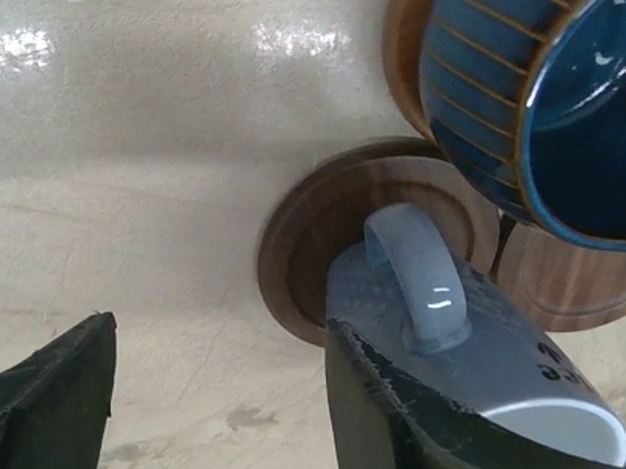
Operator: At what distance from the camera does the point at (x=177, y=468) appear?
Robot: 27.4 centimeters
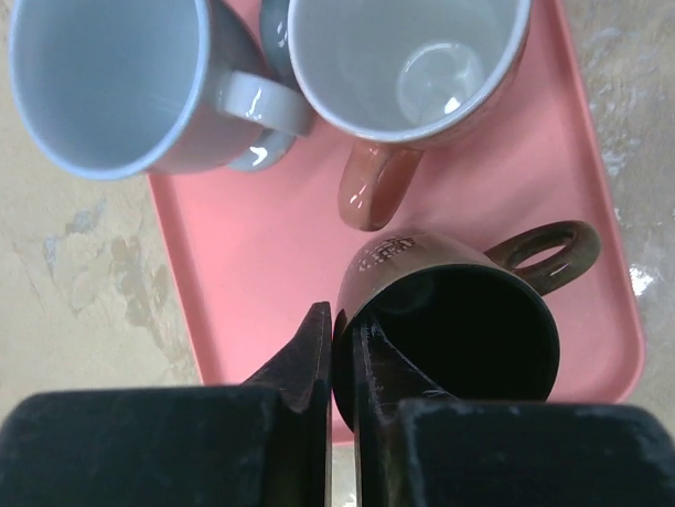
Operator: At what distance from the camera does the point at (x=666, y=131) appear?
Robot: 17.2 centimeters
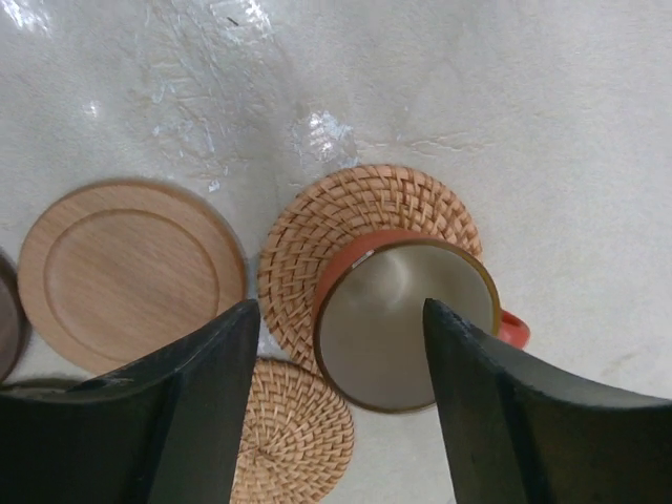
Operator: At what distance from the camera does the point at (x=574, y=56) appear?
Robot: 18.1 centimeters
